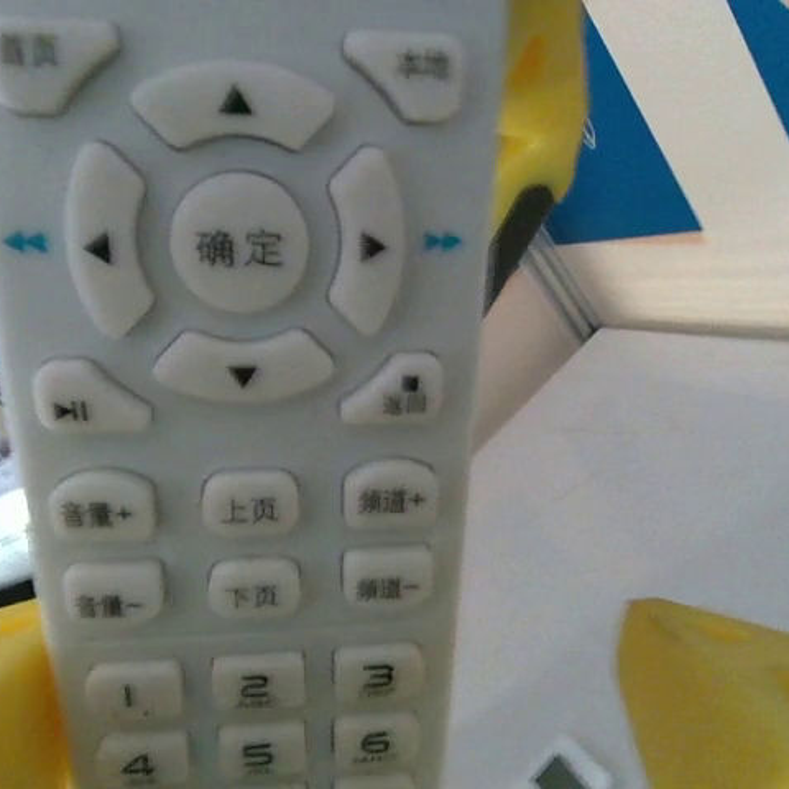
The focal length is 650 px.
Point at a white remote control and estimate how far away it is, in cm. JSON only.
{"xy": [230, 196], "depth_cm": 5.5}
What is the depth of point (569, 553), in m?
0.63
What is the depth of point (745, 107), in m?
0.54
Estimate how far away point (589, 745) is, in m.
0.47
